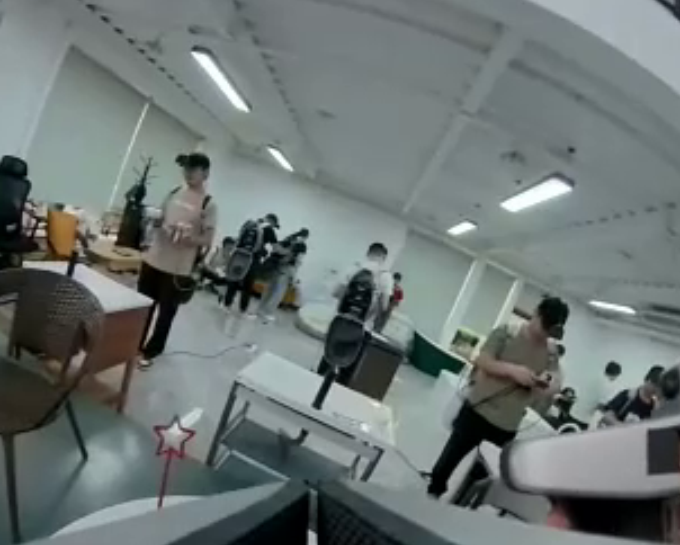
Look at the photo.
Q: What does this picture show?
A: It shows a tilted view of a busy, brightly lit room with people standing among tables and chairs.
Q: Distance of pixel (176, 359) from the lens?
A: 2.83 meters
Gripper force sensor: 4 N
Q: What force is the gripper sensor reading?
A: 4 N
Q: Find the real distance, not the image one, between pixel (68, 113) and the star at pixel (174, 440).
A: 4.76 meters
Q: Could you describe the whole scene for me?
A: This is a tilted view of a bright indoor room with white walls and long ceiling lights, where a number of people are standing around. Several of them wear backpacks or headgear, and one on the right is looking down at something in their hands. There are tables and chairs around the room, and a star-shaped ornament on a stick stands in the foreground.
Q: Please compare pixel (68, 113) and the star at pixel (174, 440) and say which is nearer to the camera.
A: the star at pixel (174, 440)
